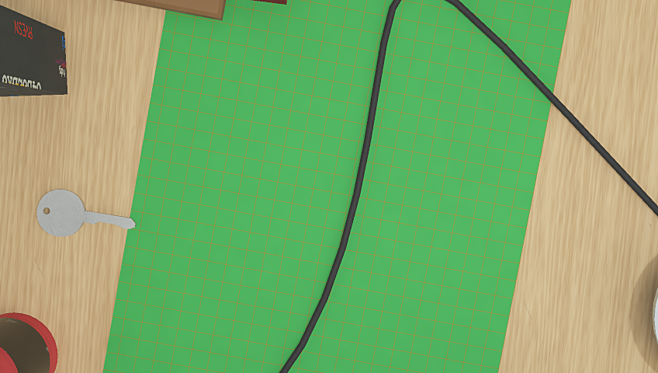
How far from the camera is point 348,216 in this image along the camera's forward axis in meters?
0.513

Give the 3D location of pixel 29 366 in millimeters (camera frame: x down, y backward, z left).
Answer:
(97, -471, 161)

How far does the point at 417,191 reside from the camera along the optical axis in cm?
51.6

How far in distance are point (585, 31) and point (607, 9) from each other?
0.018m

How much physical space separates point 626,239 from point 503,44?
13.7cm

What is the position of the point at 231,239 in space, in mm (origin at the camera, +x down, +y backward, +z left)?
(31, -517, 58)

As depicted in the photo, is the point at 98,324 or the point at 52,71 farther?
the point at 98,324

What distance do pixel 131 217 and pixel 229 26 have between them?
4.97 inches

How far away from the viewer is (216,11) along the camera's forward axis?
49.6 cm

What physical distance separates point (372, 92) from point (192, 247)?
0.140 metres

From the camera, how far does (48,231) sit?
1.680 feet

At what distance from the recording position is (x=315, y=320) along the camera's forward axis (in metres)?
0.515

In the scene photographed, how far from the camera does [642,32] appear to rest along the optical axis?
1.685 feet

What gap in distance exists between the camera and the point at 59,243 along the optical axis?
517 mm

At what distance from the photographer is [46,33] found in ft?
1.563

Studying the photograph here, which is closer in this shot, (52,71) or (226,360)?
(52,71)
